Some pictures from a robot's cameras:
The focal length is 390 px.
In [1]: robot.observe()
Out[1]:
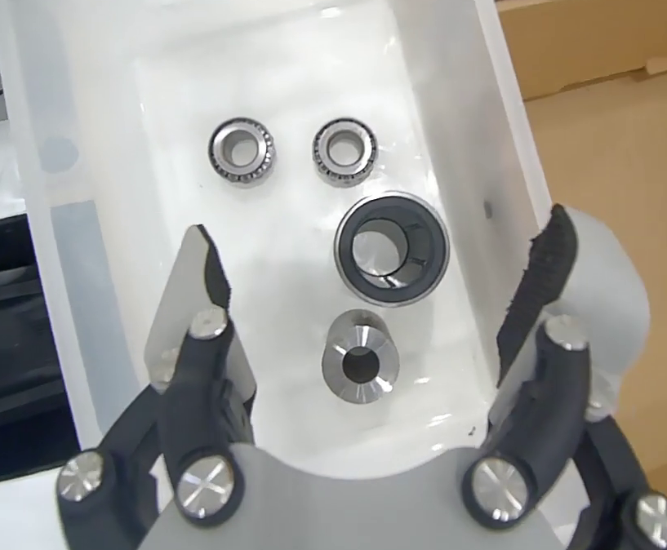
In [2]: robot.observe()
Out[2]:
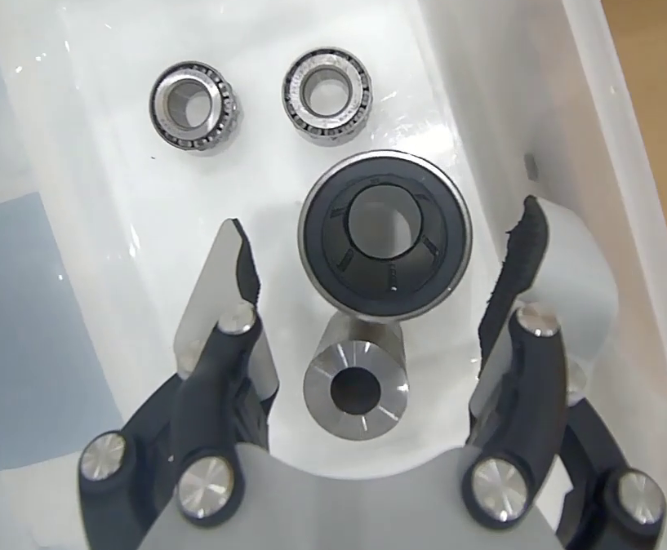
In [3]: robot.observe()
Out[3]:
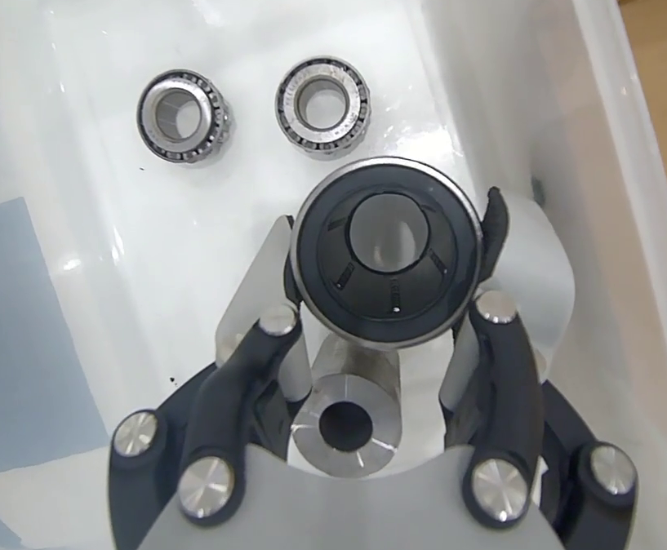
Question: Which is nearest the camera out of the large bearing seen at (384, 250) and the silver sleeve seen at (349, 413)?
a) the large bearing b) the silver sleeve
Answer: a)

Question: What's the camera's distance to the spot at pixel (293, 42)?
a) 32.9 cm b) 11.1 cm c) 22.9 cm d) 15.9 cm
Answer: d)

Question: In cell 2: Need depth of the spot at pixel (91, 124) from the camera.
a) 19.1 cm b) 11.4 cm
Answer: a)

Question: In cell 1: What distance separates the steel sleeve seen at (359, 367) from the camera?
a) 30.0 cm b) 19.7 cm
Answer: b)

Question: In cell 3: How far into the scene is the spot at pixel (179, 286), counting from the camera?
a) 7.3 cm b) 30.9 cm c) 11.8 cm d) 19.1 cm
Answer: d)

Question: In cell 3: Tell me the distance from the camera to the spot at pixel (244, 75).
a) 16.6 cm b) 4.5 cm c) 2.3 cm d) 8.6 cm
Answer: a)

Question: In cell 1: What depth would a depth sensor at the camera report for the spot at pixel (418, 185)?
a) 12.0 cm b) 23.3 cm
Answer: b)

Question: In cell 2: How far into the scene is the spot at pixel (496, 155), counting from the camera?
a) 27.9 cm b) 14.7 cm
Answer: b)

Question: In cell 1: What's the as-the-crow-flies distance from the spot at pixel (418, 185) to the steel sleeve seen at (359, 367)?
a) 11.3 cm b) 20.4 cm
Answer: a)

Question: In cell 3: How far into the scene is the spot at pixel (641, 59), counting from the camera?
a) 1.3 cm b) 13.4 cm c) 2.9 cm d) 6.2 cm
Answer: b)

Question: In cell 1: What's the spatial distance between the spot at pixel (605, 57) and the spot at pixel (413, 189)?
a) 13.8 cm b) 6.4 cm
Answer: a)

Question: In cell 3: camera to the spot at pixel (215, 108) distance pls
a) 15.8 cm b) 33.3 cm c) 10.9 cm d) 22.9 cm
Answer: a)

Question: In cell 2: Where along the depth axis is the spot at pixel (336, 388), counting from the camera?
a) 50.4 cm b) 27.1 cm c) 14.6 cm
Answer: c)

